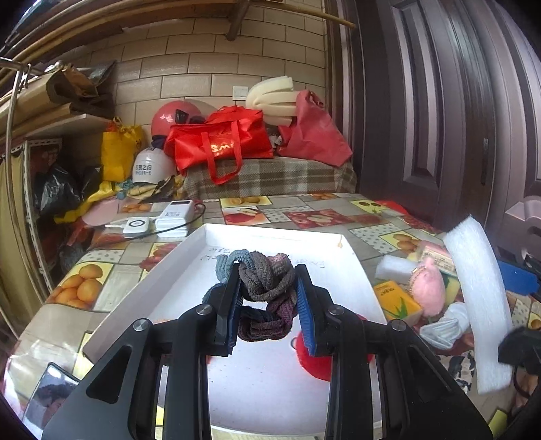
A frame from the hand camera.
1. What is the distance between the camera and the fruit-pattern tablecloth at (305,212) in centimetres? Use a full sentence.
The fruit-pattern tablecloth at (305,212) appears at a camera distance of 58.5 cm.
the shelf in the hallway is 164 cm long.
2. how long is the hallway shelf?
164 cm
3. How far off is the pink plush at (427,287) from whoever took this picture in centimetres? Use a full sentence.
The photo places the pink plush at (427,287) at a depth of 17.8 cm.
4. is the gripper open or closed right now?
partly open, around a bundle
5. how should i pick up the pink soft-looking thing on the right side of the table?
gently squeeze it around the middle
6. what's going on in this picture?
two black gripper fingers are at a dark knotted bundle over a white tray, on a table with a fruit-print cloth and lots of clutter around.
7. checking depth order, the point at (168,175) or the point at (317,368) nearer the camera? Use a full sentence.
Looking at the point at (168,175) and the point at (317,368), the camera sits closer to the point at (317,368).
